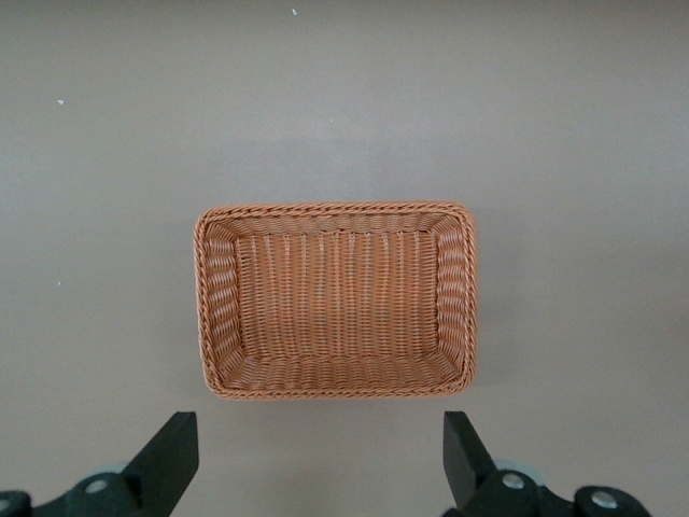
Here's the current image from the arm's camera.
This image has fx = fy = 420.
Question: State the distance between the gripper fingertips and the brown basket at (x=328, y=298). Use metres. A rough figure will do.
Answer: ~0.41 metres

